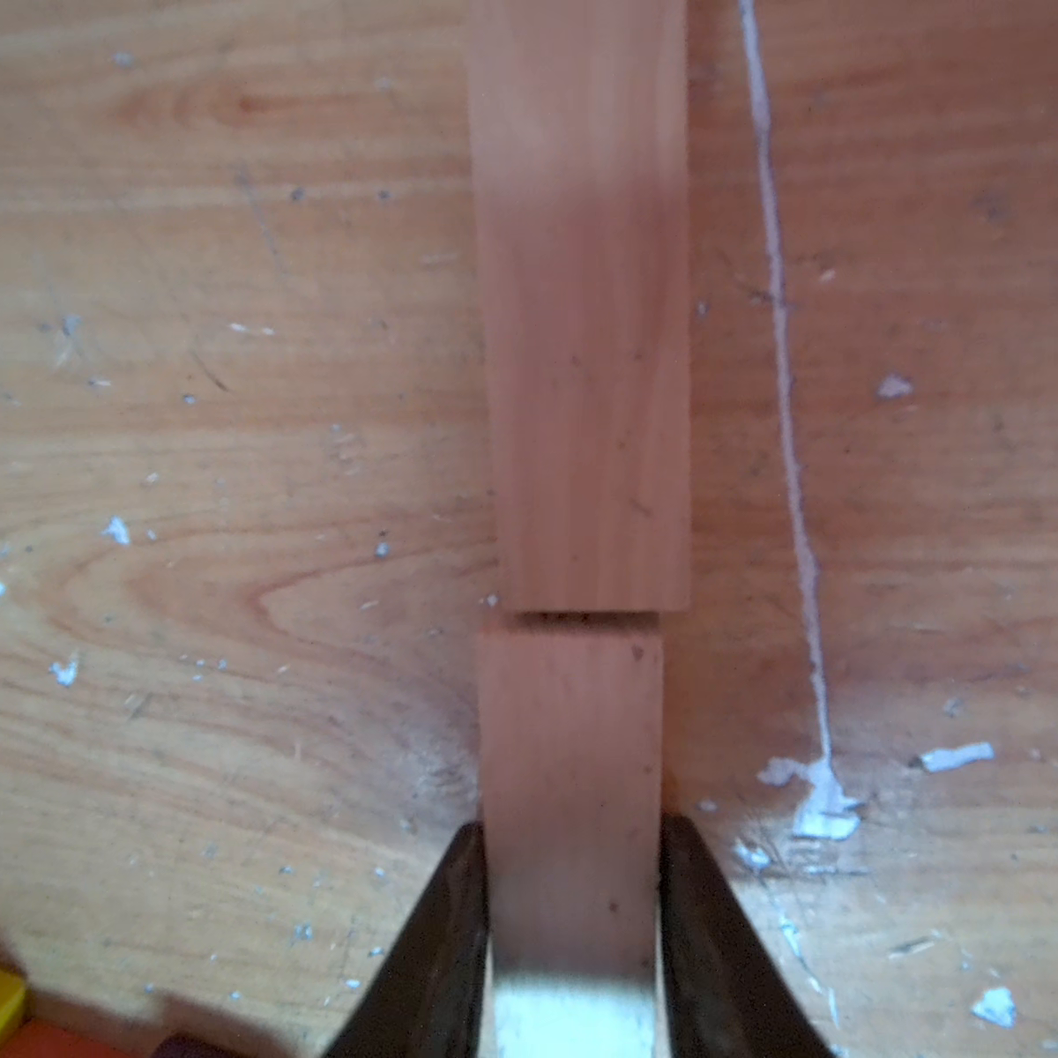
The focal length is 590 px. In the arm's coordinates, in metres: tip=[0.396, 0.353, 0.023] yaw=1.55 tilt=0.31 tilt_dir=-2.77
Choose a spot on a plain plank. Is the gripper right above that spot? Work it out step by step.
Plain plank: at (568, 731)
Going straight down, the gripper lands at: (582, 853)
Error right in the picture ≈ -0.001 m
Error up in the picture ≈ 0.026 m
Picture right, in the arm's axes = (cos(yaw), sin(yaw)) = (cos(1.55), sin(1.55)) = (0.021, 1.000)
Picture up, in the arm's axes = (-sin(yaw), cos(yaw)) = (-1.000, 0.021)
Move = error right × picture right + error up × picture up = -0.001 × (0.021, 1.000) + 0.026 × (-1.000, 0.021) = (-0.026, 0.000) m
New position = tip + move = (0.396, 0.353) + (-0.026, 0.000) = (0.370, 0.353) m
Length of the move = √((-0.026)² + 0.000²) = 0.026 m
Lined up (within 0.02 m)? 0.026 ≥ 0.02, so no
